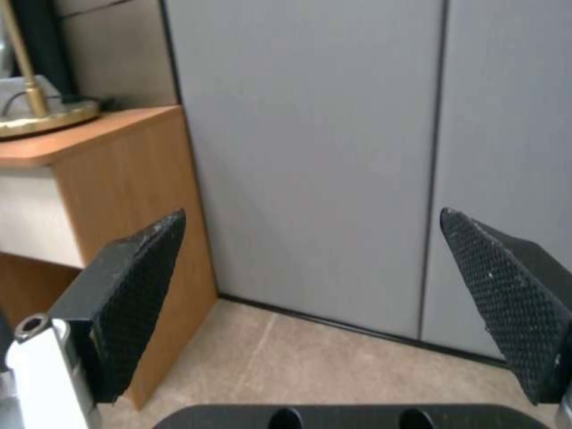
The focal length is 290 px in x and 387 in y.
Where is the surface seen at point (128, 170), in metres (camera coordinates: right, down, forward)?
(-0.324, -0.067, 0.592)

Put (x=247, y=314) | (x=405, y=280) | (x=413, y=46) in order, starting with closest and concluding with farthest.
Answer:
(x=413, y=46) → (x=405, y=280) → (x=247, y=314)

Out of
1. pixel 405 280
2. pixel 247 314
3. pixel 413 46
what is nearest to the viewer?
pixel 413 46

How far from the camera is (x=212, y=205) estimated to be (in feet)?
2.602

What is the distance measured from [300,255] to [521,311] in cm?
65.2

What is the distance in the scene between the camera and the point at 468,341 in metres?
0.627

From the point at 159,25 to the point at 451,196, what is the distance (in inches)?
26.97

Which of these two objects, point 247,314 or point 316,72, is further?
point 247,314

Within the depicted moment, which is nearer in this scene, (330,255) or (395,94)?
(395,94)

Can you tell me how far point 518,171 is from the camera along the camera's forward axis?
1.584ft

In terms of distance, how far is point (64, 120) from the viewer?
2.050 feet

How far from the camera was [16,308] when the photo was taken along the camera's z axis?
744mm

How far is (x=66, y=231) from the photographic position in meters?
0.516

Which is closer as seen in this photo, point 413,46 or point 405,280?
point 413,46

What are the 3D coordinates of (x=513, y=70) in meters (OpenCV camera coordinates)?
(0.346, -0.165, 0.441)

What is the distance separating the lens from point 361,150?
0.577 m

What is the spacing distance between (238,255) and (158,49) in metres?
0.438

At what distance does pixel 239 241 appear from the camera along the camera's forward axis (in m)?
0.796

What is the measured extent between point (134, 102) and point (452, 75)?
2.469ft

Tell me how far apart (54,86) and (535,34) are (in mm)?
1069

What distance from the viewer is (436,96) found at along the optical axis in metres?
0.494

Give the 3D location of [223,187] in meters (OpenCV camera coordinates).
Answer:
(-0.165, -0.050, 0.756)

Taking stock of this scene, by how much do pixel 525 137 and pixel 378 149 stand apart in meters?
0.231
